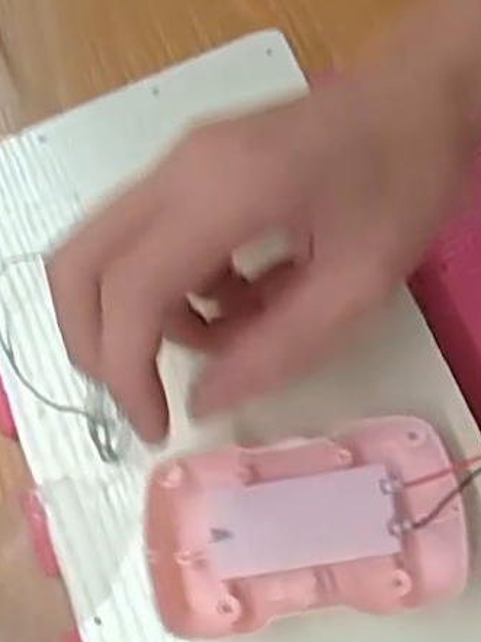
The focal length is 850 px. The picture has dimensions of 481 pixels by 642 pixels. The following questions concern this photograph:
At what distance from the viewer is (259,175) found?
20.6cm

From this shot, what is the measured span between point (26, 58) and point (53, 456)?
0.214 m

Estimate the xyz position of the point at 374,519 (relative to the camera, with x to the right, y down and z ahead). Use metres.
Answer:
(0.037, 0.056, 0.232)

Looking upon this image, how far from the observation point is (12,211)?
0.994 ft

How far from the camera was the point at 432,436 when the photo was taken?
0.242 meters

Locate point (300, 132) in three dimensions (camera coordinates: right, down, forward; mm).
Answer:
(15, -46, 213)

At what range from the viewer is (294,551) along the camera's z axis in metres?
0.233

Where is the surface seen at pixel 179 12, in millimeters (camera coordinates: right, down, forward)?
(-27, -137, 394)

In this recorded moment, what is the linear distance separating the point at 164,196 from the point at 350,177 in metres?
0.046

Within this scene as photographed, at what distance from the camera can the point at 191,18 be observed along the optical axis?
1.282 feet

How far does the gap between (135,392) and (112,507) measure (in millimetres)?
71

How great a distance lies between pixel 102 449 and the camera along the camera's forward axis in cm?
26.6

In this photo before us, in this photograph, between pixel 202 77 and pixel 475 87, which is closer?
pixel 475 87

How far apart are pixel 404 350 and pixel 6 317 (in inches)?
5.18

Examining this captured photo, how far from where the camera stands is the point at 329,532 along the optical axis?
23.3 cm

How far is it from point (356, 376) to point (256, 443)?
0.039 metres

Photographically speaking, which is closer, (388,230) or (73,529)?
(388,230)

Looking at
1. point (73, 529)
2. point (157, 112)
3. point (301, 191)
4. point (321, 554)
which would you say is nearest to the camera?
point (301, 191)

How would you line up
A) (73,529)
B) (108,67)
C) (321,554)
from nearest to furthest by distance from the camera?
1. (321,554)
2. (73,529)
3. (108,67)

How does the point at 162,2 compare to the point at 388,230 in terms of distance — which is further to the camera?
the point at 162,2

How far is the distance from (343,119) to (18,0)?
0.260m

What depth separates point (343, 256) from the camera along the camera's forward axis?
214mm

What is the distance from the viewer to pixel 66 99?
39.6cm
